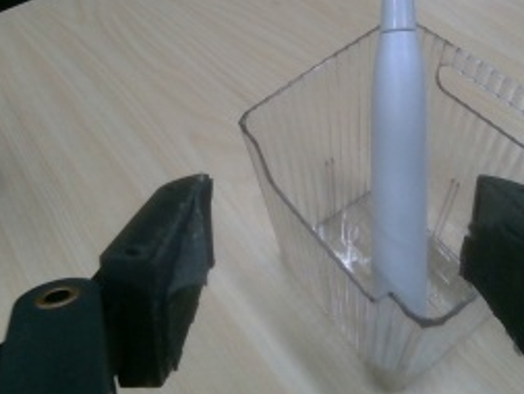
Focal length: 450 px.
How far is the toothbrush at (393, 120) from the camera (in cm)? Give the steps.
Actual size ≈ 2.1 cm
Endpoints: (373, 120), (425, 120)
Apparent size = 425 − 373 = 52 px
Distance from the camera = focal length × actual size ÷ apparent size = 450 × 2.1 ÷ 52 = 18.2 cm
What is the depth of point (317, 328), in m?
0.234
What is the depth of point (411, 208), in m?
0.188
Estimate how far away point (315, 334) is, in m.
0.232
